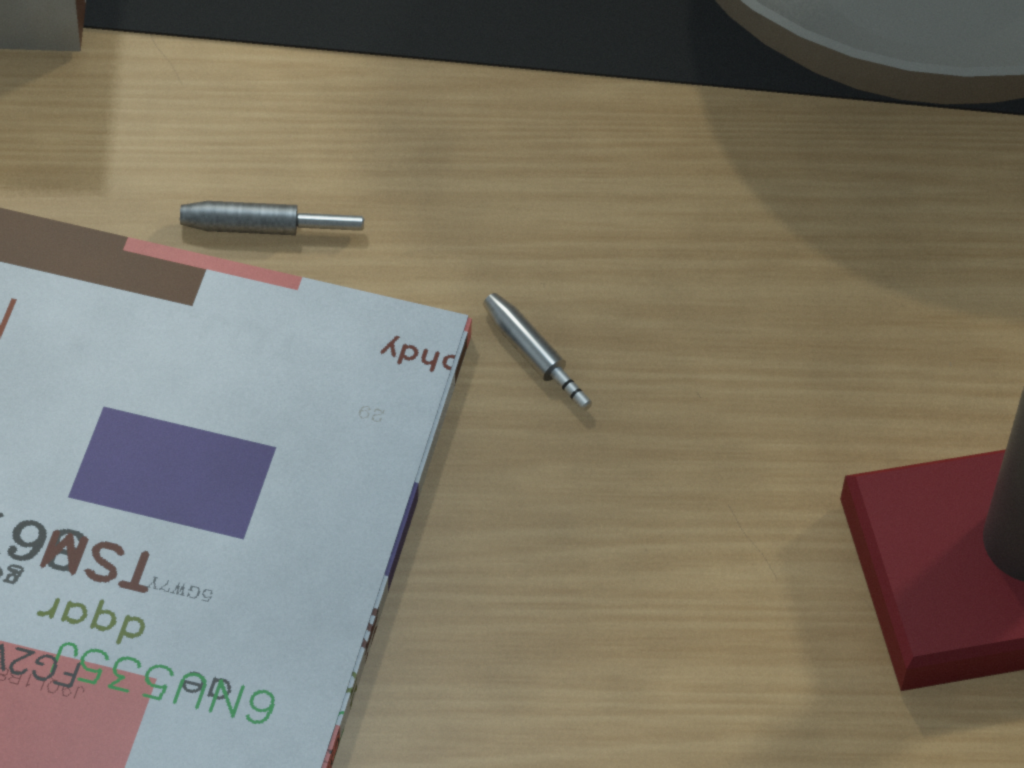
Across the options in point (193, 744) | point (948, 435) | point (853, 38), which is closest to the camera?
point (193, 744)

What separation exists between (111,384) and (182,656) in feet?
0.269

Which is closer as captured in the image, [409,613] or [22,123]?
[409,613]

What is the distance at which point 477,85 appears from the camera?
3.097ft

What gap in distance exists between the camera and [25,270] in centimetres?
89.2

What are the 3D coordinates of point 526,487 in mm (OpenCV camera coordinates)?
(4, 26, 871)

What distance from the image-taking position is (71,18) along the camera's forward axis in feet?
3.056

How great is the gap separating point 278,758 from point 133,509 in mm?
79

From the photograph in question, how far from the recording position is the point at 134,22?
951 millimetres

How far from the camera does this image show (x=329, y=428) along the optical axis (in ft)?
2.846

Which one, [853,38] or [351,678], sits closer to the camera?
[351,678]

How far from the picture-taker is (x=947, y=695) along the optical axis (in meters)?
0.841

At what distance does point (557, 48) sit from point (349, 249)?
89 mm

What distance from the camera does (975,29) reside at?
95.5 centimetres

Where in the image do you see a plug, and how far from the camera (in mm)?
(533,346), 886 mm

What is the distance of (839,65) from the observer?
0.894 meters

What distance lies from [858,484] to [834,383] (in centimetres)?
4.3

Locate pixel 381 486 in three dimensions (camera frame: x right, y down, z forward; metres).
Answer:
(-0.033, 0.026, 0.858)
